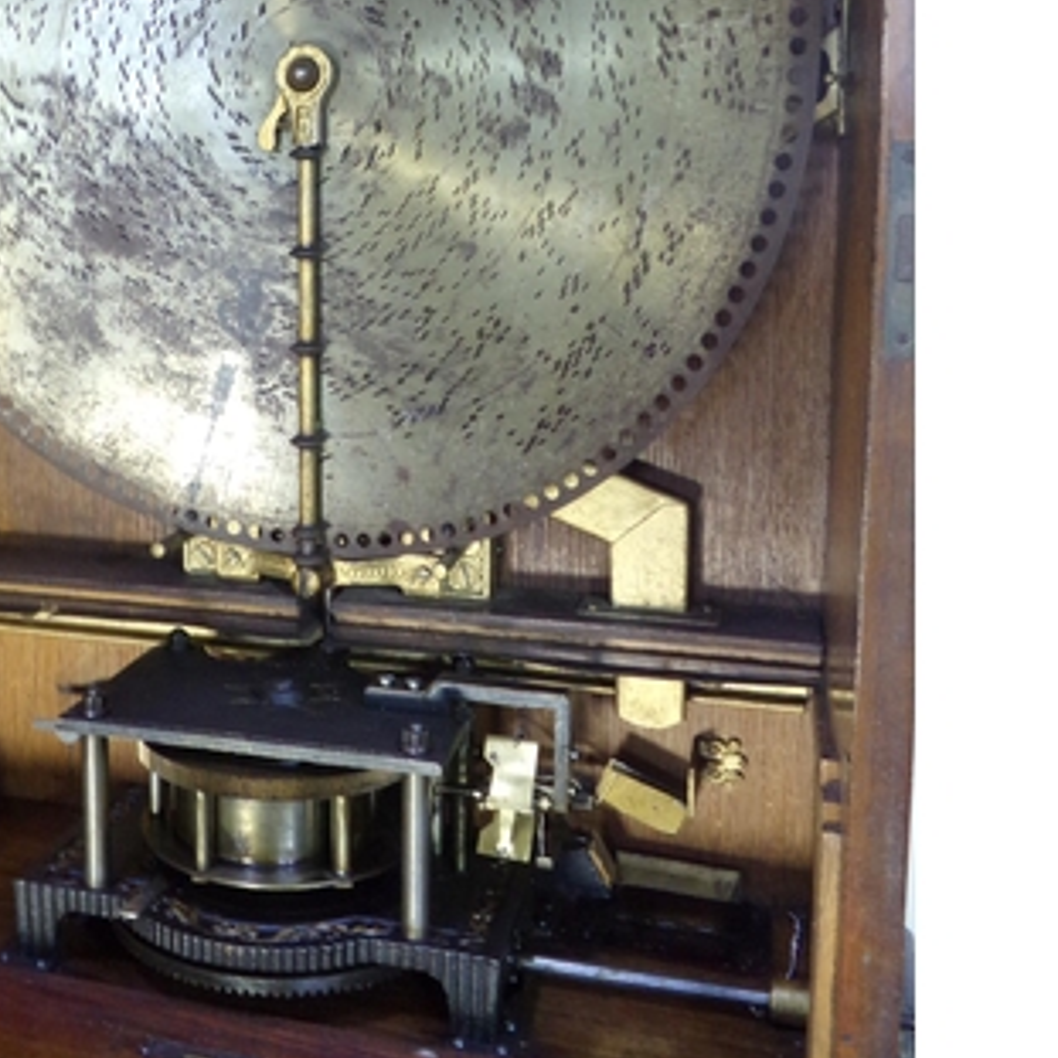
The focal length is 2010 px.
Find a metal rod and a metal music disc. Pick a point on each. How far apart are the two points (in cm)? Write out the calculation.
Metal rod: at (307, 311), depth: about 99.9 cm
Metal music disc: at (443, 1), depth: about 99.4 cm
Offset across the image: about 16.7 cm
Depth offset = 99.9 - 99.4 = 0.5 cm
Straight-line distance = sqrt(offset across the image^2 + depth offset^2) = sqrt(16.7^2 + 0.5^2) = 16.7 cm
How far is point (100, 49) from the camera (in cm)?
104.4
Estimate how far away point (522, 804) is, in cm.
101.1
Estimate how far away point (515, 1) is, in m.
0.98
